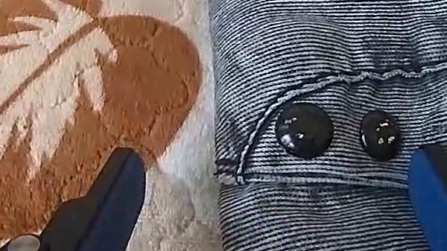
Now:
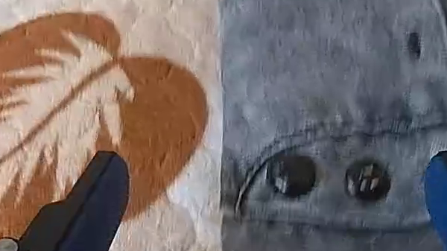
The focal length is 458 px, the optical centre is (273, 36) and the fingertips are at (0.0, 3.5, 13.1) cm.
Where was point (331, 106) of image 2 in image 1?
[337, 49]
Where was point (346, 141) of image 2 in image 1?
[357, 88]
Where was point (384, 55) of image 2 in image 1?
out of view
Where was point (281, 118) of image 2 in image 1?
[284, 65]
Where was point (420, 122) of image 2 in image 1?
[433, 65]
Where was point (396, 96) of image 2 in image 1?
[406, 36]
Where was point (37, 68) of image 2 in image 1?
[10, 36]
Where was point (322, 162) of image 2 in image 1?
[334, 113]
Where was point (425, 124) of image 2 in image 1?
[439, 67]
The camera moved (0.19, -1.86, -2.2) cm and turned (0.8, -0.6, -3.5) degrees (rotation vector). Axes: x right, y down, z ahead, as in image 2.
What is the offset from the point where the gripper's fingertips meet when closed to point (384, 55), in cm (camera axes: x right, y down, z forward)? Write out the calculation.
Same point in image 1: out of view, so can't triangulate
Estimated depth ≈ 16.3 cm
Right of the camera ≈ 4.1 cm
Down from the camera ≈ 0.7 cm
Offset = (right, down, depth) - fingertips = (4.1, 0.7, 16.3) - (0.0, 3.5, 13.1) = (4.1, -2.8, 3.2) cm
Between the fingers? no
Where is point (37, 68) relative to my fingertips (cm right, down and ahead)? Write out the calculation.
Same point in image 1: (10, 36)
Lens distortion: too large to triangulate
Estimated depth ≈ 18.7 cm
Right of the camera ≈ -10.6 cm
Down from the camera ≈ 1.4 cm
Offset = (right, down, depth) - fingertips = (-10.6, 1.4, 18.7) - (0.0, 3.5, 13.1) = (-10.6, -2.1, 5.6) cm
Between the fingers? no
